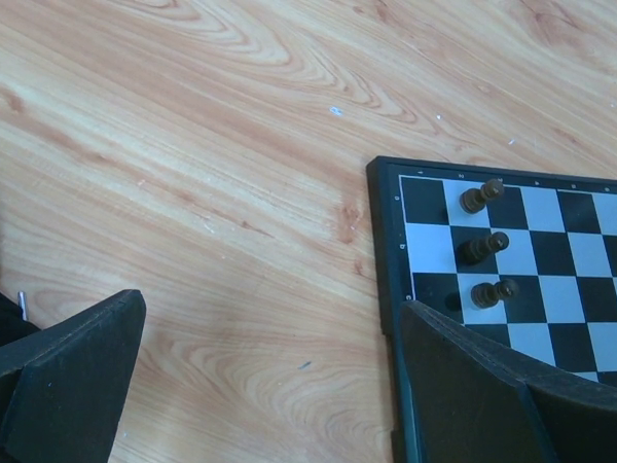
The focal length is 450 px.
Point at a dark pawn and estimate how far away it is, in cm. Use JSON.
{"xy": [477, 196], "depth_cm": 28.1}
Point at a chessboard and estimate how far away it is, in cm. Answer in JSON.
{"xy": [583, 319], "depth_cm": 29.2}
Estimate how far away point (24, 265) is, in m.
0.23
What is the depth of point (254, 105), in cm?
29.2
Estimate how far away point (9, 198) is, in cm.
23.8
